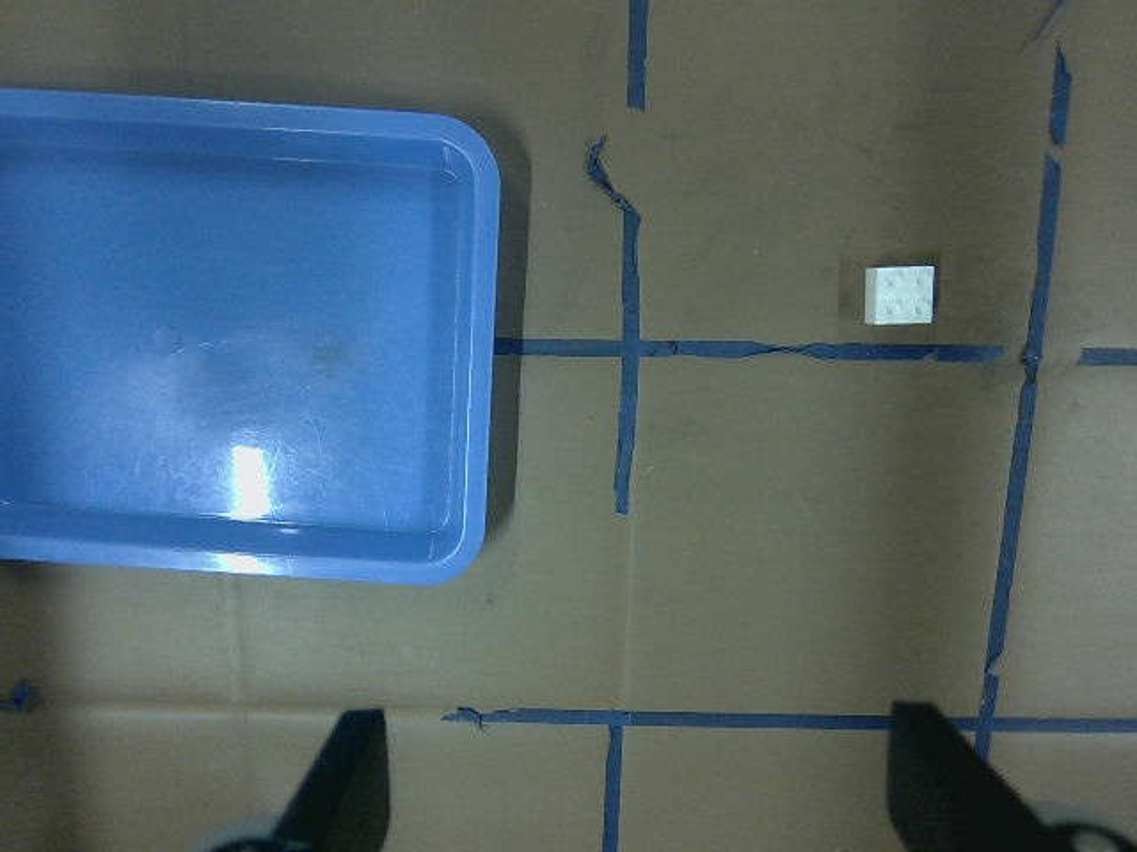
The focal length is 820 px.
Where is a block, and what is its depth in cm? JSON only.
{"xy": [898, 291], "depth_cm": 46.0}
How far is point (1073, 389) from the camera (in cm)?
49.0
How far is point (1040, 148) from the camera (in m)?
0.465
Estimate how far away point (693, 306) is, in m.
0.483
